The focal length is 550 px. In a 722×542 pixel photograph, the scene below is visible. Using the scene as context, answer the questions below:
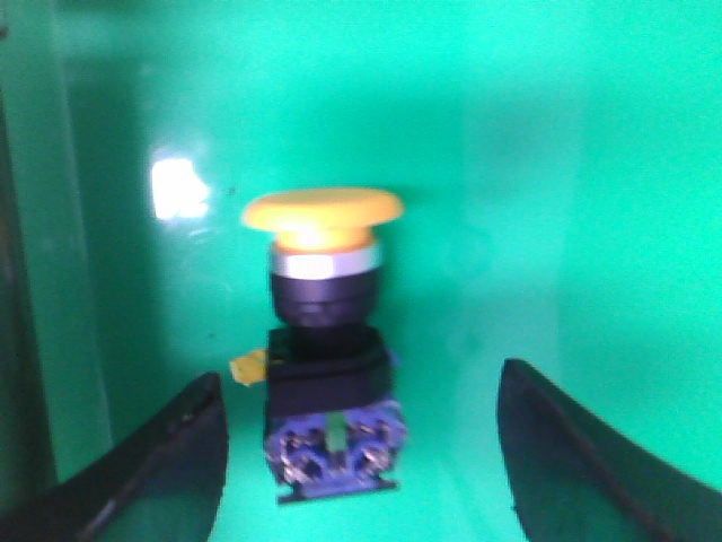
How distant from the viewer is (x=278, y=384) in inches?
5.23

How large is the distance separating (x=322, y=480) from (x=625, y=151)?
0.130 metres

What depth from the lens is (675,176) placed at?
17.5 cm

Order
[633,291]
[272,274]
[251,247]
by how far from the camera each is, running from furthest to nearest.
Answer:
[633,291] → [251,247] → [272,274]

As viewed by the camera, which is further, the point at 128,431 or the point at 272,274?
the point at 128,431

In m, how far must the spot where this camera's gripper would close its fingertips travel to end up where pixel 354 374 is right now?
0.019

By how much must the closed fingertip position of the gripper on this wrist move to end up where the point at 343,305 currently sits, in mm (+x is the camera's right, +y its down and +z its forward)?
(-6, -21, 15)

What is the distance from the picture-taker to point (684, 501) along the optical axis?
0.067 metres

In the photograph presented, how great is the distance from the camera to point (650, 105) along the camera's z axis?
0.170 m

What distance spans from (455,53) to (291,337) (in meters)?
0.091

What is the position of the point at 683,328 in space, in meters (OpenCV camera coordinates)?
(0.107, 0.023, 0.184)

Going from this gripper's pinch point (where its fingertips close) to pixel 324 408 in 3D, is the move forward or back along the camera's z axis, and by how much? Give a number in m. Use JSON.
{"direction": "forward", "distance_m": 0.019}

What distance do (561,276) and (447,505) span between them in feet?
0.270

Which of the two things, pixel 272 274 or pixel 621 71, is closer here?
pixel 272 274

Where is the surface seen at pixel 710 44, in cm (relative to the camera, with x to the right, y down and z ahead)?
(10.7, -6.4, 16.9)

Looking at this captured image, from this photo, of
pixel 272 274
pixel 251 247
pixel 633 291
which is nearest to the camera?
pixel 272 274

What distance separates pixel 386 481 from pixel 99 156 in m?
0.113

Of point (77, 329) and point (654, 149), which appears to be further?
point (654, 149)

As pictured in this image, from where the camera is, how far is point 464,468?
180 mm

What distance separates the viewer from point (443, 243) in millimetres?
167

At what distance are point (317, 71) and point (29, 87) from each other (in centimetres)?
7.2

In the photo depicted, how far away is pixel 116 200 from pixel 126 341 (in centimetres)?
3.9

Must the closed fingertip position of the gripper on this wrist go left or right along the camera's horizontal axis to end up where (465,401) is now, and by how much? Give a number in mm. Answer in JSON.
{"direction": "right", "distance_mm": 31}

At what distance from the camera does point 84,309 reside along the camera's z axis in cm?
15.1

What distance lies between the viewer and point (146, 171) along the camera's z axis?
0.149 meters

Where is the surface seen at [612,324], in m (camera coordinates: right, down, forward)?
(0.082, 0.021, 0.180)

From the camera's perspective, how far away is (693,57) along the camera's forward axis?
0.169 meters
